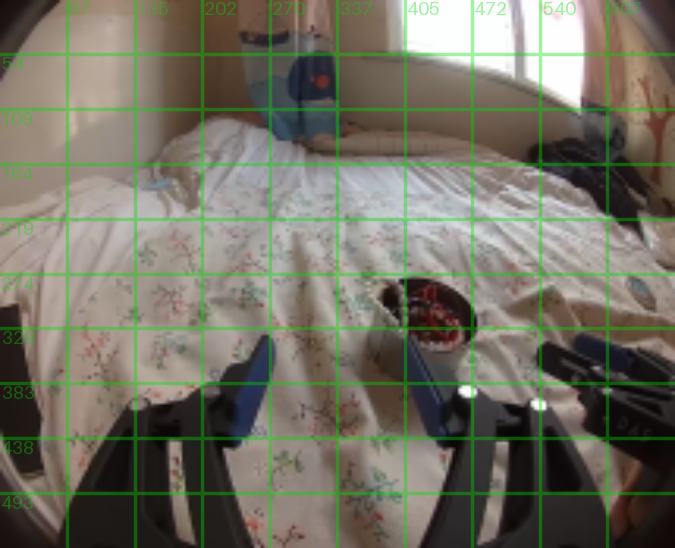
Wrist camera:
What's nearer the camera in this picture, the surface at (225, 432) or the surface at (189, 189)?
The surface at (225, 432), by the look of it.

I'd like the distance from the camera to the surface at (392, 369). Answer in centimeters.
The camera is 21.2 centimetres from the surface at (392, 369).

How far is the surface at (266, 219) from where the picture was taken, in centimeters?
Estimated at 45.4 centimetres.

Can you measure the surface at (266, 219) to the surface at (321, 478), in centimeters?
The distance is about 41.4 centimetres.

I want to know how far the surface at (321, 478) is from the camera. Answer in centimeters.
The depth is 13.8 centimetres.

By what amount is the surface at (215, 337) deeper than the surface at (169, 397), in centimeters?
by 7.6 centimetres

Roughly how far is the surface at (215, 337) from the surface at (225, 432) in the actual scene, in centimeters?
18.0 centimetres or so.

